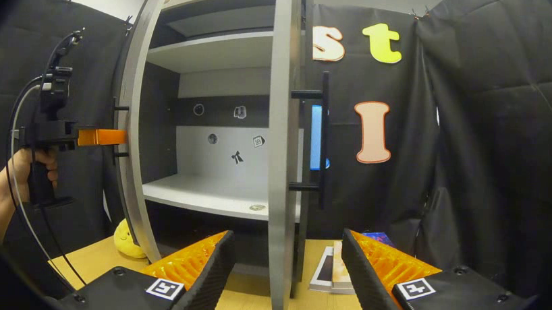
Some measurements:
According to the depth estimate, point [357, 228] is 97.1cm from the camera.
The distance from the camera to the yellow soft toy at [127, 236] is 59.5cm.
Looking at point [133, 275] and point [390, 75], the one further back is point [390, 75].
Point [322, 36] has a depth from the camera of 90.4cm.
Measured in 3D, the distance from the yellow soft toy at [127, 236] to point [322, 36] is 129.1cm.
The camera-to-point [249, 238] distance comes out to 62.3cm.
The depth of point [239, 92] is 74.5cm.
